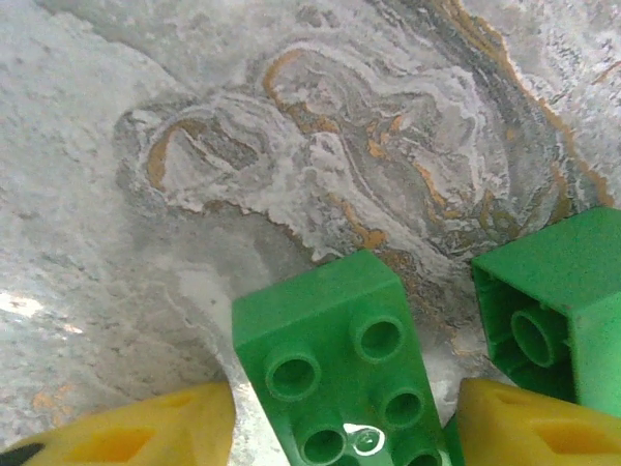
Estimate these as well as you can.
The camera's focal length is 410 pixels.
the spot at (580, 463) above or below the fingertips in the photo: Below.
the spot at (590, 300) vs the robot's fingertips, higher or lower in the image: Higher.
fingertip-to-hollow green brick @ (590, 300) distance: 5.5 cm.
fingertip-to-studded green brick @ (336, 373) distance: 2.2 cm.
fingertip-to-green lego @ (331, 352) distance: 2.5 cm.
